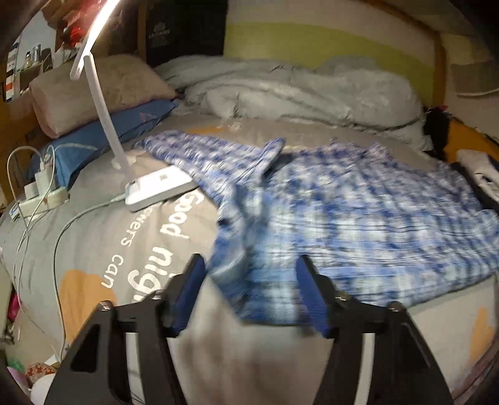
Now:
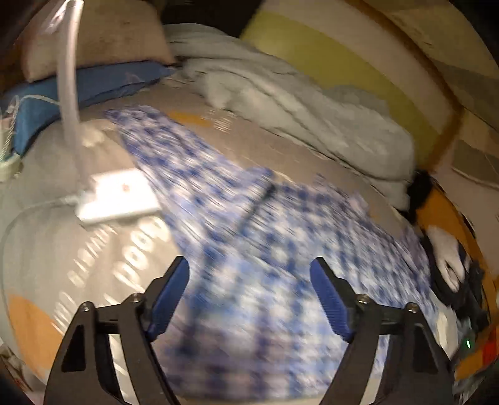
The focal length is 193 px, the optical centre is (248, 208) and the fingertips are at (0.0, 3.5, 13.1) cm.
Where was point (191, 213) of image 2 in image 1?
[220, 176]
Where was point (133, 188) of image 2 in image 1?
[170, 175]
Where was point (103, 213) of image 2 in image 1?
[148, 195]
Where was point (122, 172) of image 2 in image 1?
[158, 171]
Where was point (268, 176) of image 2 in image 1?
[280, 142]
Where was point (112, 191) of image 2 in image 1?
[152, 181]
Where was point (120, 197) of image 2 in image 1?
[160, 182]
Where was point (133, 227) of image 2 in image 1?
[175, 203]
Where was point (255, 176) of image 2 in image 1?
[269, 146]
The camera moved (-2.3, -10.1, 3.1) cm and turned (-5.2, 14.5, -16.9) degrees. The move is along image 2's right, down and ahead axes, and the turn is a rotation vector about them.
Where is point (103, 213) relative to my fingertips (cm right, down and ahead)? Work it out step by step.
In image 1: (148, 195)
Lens distortion: too large to triangulate
Depth by eye ≈ 18.1 cm
Right of the camera ≈ -17.2 cm
Down from the camera ≈ 0.7 cm
Offset = (right, down, depth) − fingertips = (-17.2, 0.7, 18.1) − (0.0, 3.5, 13.1) = (-17.2, -2.8, 5.0) cm
Between the fingers? no
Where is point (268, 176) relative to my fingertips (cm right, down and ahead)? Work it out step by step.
In image 1: (280, 142)
Lens distortion: small
With the camera's turn undone = (280, 142) rotated by (5.2, -14.5, 16.9) degrees = (252, 129)
Shift in y = 129 − 176 = -47 px
Pixels from centre = 129 − 208 = -79 px
Depth = (focal length × move down − pixels from centre × move ahead) ÷ shift = (193 × (-10.1) − (-79) × 3.1) ÷ (-47) = (-1949.3 − (-244.9)) ÷ (-47) = -1704.4 ÷ (-47) = 36.3 cm
Right of the camera = (x − centre x) × depth ÷ focal length = (268 − 248) × 36.3 ÷ 193 = 3.8 cm
Down from the camera = (y − centre y) × depth ÷ focal length = (176 − 208) × 36.3 ÷ 193 = -6.0 cm
Offset = (right, down, depth) − fingertips = (3.8, -6.0, 36.3) − (0.0, 3.5, 13.1) = (3.8, -9.5, 23.2) cm
Between the fingers? no
